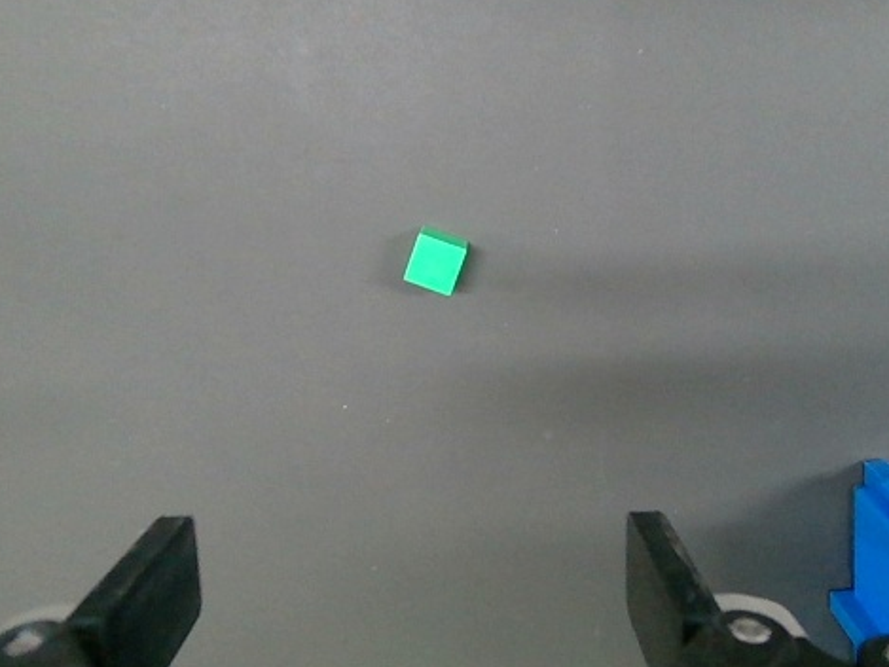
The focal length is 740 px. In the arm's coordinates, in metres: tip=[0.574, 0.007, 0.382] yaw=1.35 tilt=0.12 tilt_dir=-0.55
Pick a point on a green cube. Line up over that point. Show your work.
Green cube: pixel (436, 262)
Going straight down, the gripper lands at: (467, 262)
Error right in the image ≈ -0.020 m
Error up in the image ≈ 0.006 m
Image right, in the arm's axes = (cos(yaw), sin(yaw)) = (cos(1.35), sin(1.35)) = (0.219, 0.976)
Image up, in the arm's axes = (-sin(yaw), cos(yaw)) = (-0.976, 0.219)
Move = error right * image right + error up * image up = -0.020 * (0.219, 0.976) + 0.006 * (-0.976, 0.219) = (-0.010, -0.018) m
New position = tip + move = (0.574, 0.007) + (-0.010, -0.018) = (0.564, -0.011) m
Length of the move = sqrt((-0.010)^2 + (-0.018)^2) = 0.021 m
Already lined up (within 0.02 m)? 0.021 >= 0.02, so no
